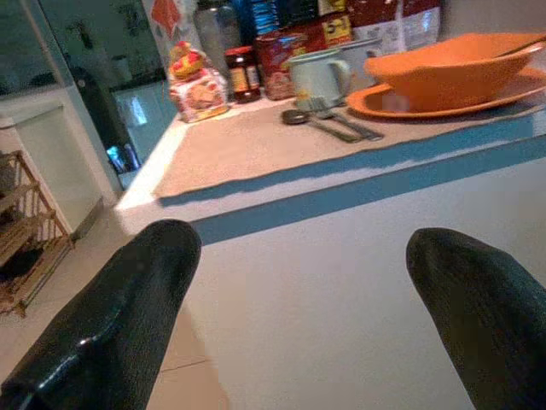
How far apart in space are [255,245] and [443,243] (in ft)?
1.029

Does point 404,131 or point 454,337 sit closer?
point 454,337

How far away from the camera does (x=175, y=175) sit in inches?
15.92

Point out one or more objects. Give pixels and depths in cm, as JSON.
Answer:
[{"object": "spoon", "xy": [299, 116], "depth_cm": 48.0}, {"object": "fork", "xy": [359, 129], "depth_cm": 39.3}, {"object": "pale mug", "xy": [320, 77], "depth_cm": 49.0}]

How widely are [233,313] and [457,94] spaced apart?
0.352 m

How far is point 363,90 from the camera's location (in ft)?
1.617

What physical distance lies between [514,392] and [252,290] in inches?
14.64

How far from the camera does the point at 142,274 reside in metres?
0.070

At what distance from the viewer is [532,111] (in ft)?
1.070

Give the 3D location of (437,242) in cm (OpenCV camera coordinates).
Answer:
(4.2, 0.9, 8.9)

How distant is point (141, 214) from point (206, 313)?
0.505 ft

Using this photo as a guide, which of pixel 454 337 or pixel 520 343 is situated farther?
pixel 454 337

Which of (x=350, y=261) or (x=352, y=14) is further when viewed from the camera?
(x=352, y=14)

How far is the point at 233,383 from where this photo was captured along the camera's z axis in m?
0.498

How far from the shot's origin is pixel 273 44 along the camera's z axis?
24.45 inches

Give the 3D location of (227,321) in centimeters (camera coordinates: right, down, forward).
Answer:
(-6.1, 14.4, 43.9)

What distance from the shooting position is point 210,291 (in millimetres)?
414

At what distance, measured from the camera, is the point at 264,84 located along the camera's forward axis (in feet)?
2.202
